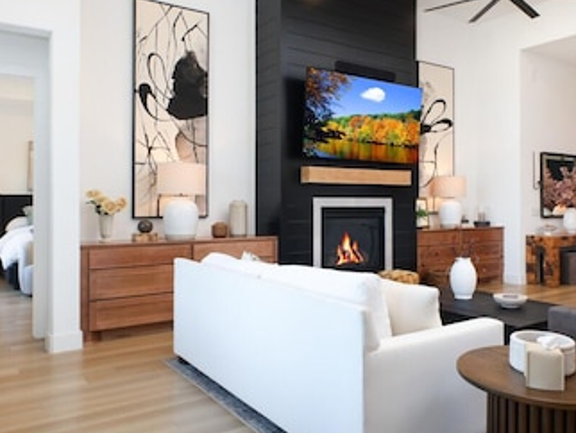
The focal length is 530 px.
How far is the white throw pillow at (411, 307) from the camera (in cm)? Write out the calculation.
Edges: (387, 307), (440, 307)
Physical size ≈ 24.4 cm
Apparent size = 440 − 387 = 53 px
Distance from the camera = focal length × physical size ÷ apparent size = 530 × 24.4 ÷ 53 = 244.0 cm
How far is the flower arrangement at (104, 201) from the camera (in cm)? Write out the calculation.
Edges: (85, 195), (127, 206)
Physical size ≈ 37.0 cm
Apparent size = √((127 − 85)² + (206 − 195)²) = 43 px
Distance from the camera = focal length × physical size ÷ apparent size = 530 × 37.0 ÷ 43 = 456.0 cm
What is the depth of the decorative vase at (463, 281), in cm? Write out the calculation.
Edges: (463, 256), (463, 300)
Physical size ≈ 31.9 cm
Apparent size = 300 − 256 = 44 px
Distance from the camera = focal length × physical size ÷ apparent size = 530 × 31.9 ÷ 44 = 384.2 cm
